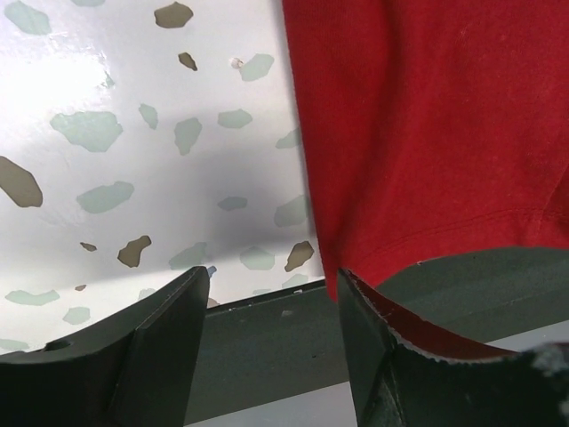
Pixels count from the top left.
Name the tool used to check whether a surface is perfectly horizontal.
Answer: a spirit level
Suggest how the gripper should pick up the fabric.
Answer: pinch a fold or edge and lift gently
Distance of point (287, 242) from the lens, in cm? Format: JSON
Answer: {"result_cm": 16.1}
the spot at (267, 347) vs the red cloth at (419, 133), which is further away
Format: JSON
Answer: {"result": "spot at (267, 347)"}
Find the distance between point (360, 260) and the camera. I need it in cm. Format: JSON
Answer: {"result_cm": 16.8}
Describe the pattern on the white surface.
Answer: scattered grey-green and brown speckles
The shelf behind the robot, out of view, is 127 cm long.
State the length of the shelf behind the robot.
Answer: 127 cm
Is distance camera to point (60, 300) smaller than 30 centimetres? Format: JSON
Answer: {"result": true}
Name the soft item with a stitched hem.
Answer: a red cloth
